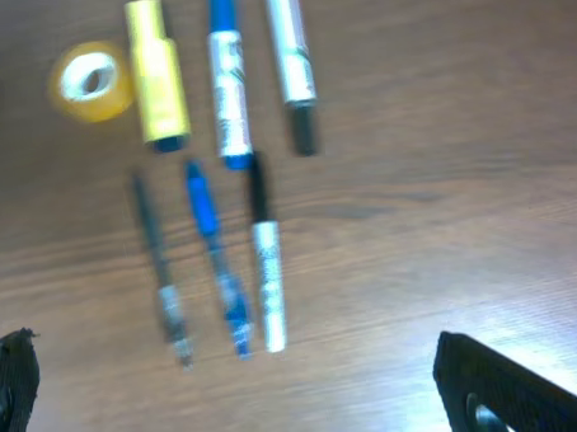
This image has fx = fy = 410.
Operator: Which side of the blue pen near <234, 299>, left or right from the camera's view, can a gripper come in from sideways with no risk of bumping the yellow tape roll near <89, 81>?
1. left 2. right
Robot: 2
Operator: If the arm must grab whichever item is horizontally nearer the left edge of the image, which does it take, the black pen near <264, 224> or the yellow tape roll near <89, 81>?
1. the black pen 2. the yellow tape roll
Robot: 2
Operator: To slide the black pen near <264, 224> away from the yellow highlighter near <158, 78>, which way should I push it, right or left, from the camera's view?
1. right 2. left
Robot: 1
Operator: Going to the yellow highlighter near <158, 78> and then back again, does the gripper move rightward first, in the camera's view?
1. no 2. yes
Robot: 1
